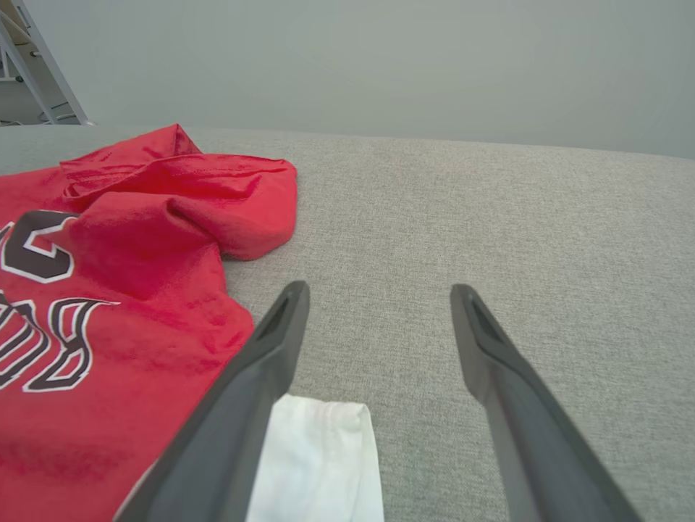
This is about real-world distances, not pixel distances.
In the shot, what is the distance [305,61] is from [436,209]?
409mm

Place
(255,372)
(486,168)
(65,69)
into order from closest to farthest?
(255,372) → (486,168) → (65,69)

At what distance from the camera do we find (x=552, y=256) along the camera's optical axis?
235mm

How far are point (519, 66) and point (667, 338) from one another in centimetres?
43.4

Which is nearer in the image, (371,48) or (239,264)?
(239,264)

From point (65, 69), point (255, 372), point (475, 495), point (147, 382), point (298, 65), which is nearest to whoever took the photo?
point (255, 372)

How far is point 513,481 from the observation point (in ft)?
0.209

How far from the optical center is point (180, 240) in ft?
0.697

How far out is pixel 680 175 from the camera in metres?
0.311

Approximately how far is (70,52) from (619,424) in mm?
925

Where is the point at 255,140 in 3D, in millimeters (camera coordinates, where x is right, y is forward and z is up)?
(-100, 393, 132)

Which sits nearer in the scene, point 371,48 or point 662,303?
point 662,303

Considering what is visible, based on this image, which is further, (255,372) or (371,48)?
(371,48)

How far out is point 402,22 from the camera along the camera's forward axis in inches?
18.88

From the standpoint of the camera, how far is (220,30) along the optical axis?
551 mm

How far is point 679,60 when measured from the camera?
16.64 inches

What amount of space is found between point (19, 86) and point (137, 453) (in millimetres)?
2399

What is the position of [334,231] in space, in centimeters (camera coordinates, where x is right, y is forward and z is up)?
(-0.9, 26.2, 2.1)

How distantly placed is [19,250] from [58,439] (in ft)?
0.393

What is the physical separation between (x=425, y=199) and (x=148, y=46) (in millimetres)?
598

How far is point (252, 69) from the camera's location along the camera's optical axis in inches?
22.90

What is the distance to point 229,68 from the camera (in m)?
0.591

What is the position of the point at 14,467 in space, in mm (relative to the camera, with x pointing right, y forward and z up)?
(-151, 159, -94)
